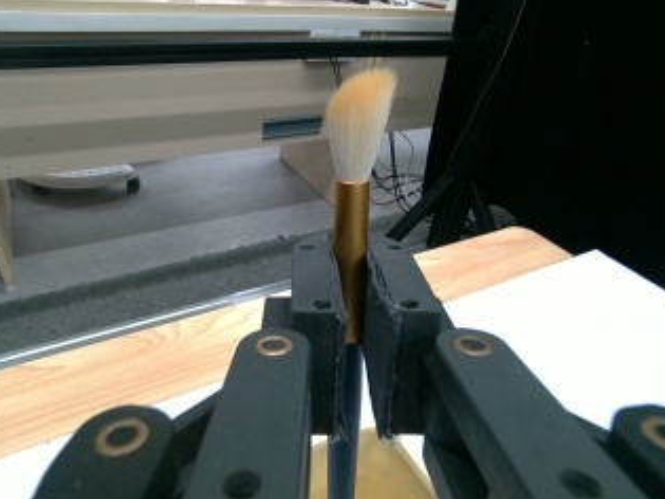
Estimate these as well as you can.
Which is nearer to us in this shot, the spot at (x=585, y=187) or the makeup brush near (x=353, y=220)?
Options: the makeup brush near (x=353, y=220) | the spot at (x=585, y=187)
the makeup brush near (x=353, y=220)

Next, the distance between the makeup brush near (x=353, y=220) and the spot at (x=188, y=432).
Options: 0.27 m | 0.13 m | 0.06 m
0.06 m

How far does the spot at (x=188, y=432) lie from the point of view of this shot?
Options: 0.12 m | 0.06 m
0.06 m

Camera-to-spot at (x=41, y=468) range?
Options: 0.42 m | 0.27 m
0.27 m

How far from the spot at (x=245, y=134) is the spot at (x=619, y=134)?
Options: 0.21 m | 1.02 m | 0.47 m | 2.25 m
1.02 m

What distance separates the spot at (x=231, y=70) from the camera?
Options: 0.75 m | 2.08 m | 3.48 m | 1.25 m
1.25 m

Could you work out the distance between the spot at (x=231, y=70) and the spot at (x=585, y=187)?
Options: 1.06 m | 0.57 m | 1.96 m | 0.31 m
1.06 m

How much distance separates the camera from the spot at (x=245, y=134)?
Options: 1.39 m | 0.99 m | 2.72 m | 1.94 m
1.39 m

